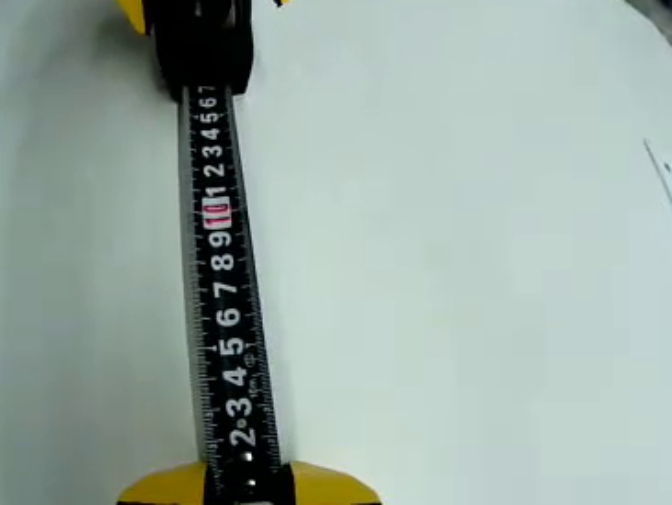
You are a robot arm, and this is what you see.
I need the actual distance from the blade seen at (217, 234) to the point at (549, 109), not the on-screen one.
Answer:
distance from the blade seen at (217, 234) to the point at (549, 109) is roughly 237 millimetres
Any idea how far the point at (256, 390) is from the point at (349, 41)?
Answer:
The distance of the point at (256, 390) from the point at (349, 41) is about 197 millimetres.
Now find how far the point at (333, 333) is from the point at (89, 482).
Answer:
The direct distance between the point at (89, 482) and the point at (333, 333) works out to 108 millimetres.
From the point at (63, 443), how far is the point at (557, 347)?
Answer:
The distance of the point at (63, 443) from the point at (557, 347) is about 214 millimetres.
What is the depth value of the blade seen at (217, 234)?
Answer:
The blade seen at (217, 234) is at a depth of 136 millimetres.
